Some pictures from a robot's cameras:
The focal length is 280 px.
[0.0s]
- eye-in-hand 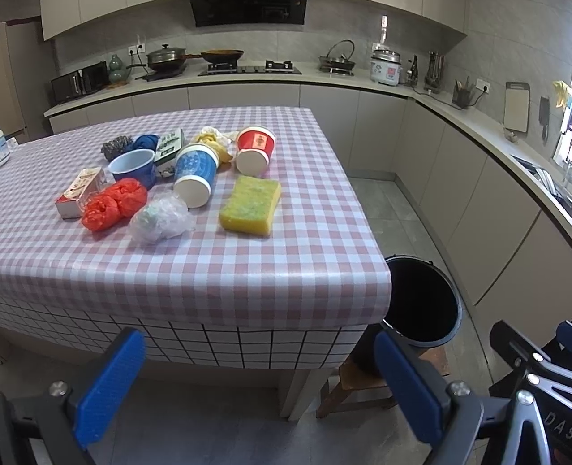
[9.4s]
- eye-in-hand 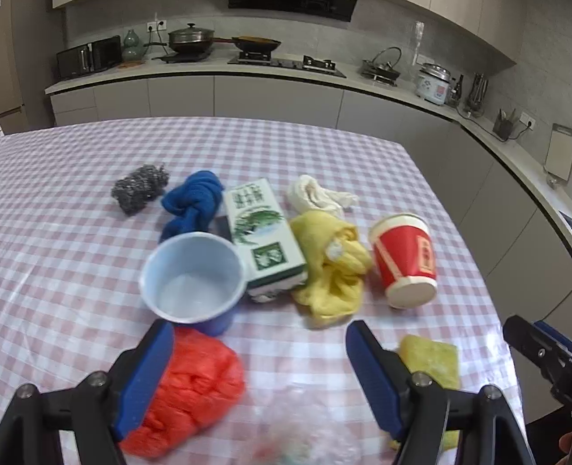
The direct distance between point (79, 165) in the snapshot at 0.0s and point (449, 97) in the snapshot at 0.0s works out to 264.7 cm.
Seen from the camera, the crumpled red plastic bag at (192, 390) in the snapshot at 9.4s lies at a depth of 14.0 cm.
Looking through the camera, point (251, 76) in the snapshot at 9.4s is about 143.4 cm away.
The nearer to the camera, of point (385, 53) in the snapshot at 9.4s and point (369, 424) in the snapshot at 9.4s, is point (369, 424) in the snapshot at 9.4s.
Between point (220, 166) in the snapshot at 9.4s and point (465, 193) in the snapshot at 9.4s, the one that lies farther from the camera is point (465, 193) in the snapshot at 9.4s.
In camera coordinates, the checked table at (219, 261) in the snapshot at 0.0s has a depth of 30.3 cm.
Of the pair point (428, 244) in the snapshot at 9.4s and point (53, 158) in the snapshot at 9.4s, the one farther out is point (53, 158) in the snapshot at 9.4s.
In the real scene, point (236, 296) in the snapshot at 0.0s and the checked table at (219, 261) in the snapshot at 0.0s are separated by 4.7 cm, point to point.
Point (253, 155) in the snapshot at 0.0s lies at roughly 42.4 cm from the camera.
